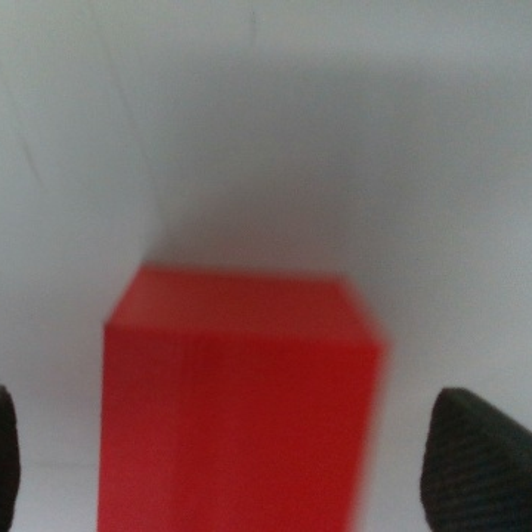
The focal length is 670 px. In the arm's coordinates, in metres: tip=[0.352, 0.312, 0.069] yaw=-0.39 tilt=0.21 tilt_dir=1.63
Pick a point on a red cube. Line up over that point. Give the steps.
Red cube: at (235, 398)
Going straight down, the gripper lands at: (222, 410)
Offset right in the image ≈ 0.002 m
Offset up in the image ≈ 0.002 m
Image right, in the arm's axes = (cos(yaw), sin(yaw)) = (cos(-0.39), sin(-0.39)) = (0.925, -0.380)
Image up, in the arm's axes = (-sin(yaw), cos(yaw)) = (0.380, 0.925)
Move = offset right × image right + offset up × image up = 0.002 × (0.925, -0.380) + 0.002 × (0.380, 0.925) = (0.003, 0.001) m
New position = tip + move = (0.352, 0.312) + (0.003, 0.001) = (0.355, 0.313) m
Length of the move = √(0.003² + 0.001²) = 0.003 m
Lined up to begin with (within 0.02 m)? 0.003 < 0.02, so yes
